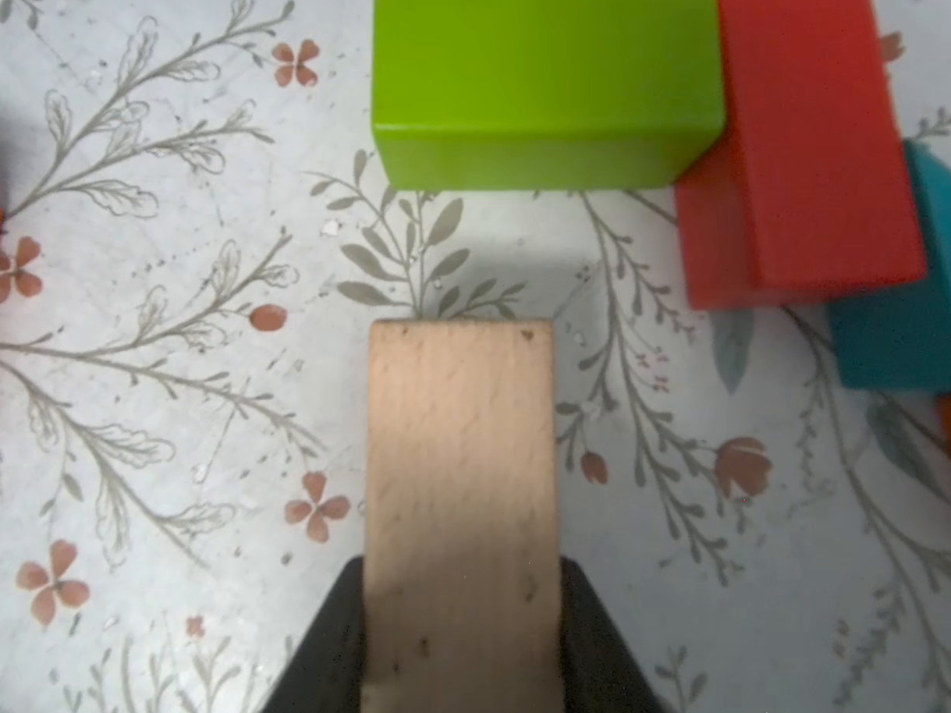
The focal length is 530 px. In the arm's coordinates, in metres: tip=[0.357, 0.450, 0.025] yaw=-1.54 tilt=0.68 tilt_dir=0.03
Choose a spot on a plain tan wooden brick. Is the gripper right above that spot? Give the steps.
Plain tan wooden brick: at (462, 452)
Where the gripper would land: (471, 592)
Offset right in the image ≈ -0.001 m
Offset up in the image ≈ 0.024 m
Image right, in the arm's axes = (cos(yaw), sin(yaw)) = (cos(-1.54), sin(-1.54)) = (0.031, -1.000)
Image up, in the arm's axes = (-sin(yaw), cos(yaw)) = (1.000, 0.031)
Move = offset right * image right + offset up * image up = -0.001 * (0.031, -1.000) + 0.024 * (1.000, 0.031) = (0.024, 0.002) m
New position = tip + move = (0.357, 0.450) + (0.024, 0.002) = (0.381, 0.452) m
Length of the move = sqrt(0.024^2 + 0.002^2) = 0.024 m
Lined up (within 0.02 m)? 0.024 >= 0.02, so no
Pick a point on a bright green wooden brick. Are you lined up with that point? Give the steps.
Bright green wooden brick: at (544, 69)
Where the gripper would land: (471, 592)
Offset right in the image ≈ 0.013 m
Offset up in the image ≈ 0.084 m
Image right, in the arm's axes = (cos(yaw), sin(yaw)) = (cos(-1.54), sin(-1.54)) = (0.031, -1.000)
Image up, in the arm's axes = (-sin(yaw), cos(yaw)) = (1.000, 0.031)
Move = offset right * image right + offset up * image up = 0.013 * (0.031, -1.000) + 0.084 * (1.000, 0.031) = (0.084, -0.010) m
New position = tip + move = (0.357, 0.450) + (0.084, -0.010) = (0.441, 0.440) m
Length of the move = sqrt(0.084^2 + (-0.010)^2) = 0.085 m
Lined up (within 0.02 m)? 0.085 >= 0.02, so no
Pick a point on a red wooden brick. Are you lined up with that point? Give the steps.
Red wooden brick: at (805, 116)
Where the gripper would land: (471, 592)
Offset right in the image ≈ 0.057 m
Offset up in the image ≈ 0.076 m
Image right, in the arm's axes = (cos(yaw), sin(yaw)) = (cos(-1.54), sin(-1.54)) = (0.031, -1.000)
Image up, in the arm's axes = (-sin(yaw), cos(yaw)) = (1.000, 0.031)
Move = offset right * image right + offset up * image up = 0.057 * (0.031, -1.000) + 0.076 * (1.000, 0.031) = (0.078, -0.055) m
New position = tip + move = (0.357, 0.450) + (0.078, -0.055) = (0.435, 0.395) m
Length of the move = sqrt(0.078^2 + (-0.055)^2) = 0.095 m
Lined up (within 0.02 m)? 0.095 >= 0.02, so no
